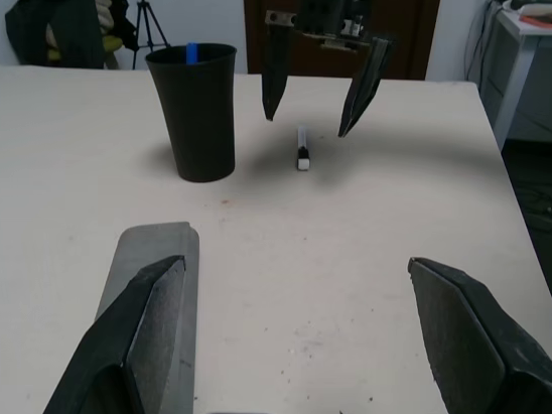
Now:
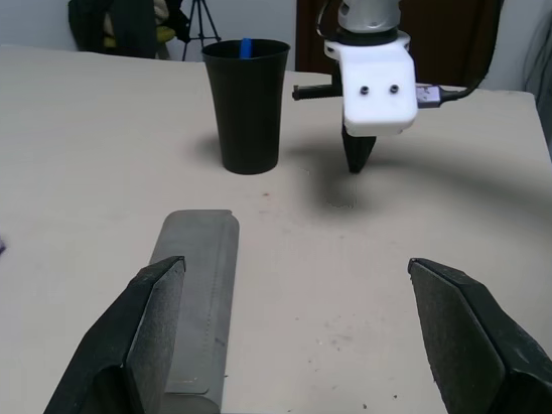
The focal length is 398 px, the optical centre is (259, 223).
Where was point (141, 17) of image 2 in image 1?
[85, 27]
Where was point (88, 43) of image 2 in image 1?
[30, 57]
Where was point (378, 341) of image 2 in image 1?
[349, 344]
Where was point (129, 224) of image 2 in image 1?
[82, 244]
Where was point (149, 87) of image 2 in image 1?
[97, 98]
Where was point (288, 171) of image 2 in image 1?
[246, 175]
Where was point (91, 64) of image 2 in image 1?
[33, 79]
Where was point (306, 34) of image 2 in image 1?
[256, 37]
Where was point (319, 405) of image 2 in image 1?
out of view
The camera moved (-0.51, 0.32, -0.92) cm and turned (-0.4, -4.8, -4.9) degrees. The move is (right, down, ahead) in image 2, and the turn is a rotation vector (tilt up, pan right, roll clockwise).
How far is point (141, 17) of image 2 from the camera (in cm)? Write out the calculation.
Same point in image 1: (85, 27)
Lens distortion: small
Corrected for the turn = (85, 27) rotated by (0.4, 4.8, 4.9) degrees = (140, 17)
Shift in x = 140 - 141 = -1 px, too small to triangulate
Depth ≈ 153.5 cm
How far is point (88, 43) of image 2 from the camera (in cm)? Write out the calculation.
Same point in image 1: (30, 57)
Lens distortion: small
Corrected for the turn = (30, 57) rotated by (0.4, 4.8, 4.9) degrees = (86, 44)
Shift in x = 86 - 88 = -2 px, too small to triangulate
Depth ≈ 163.7 cm
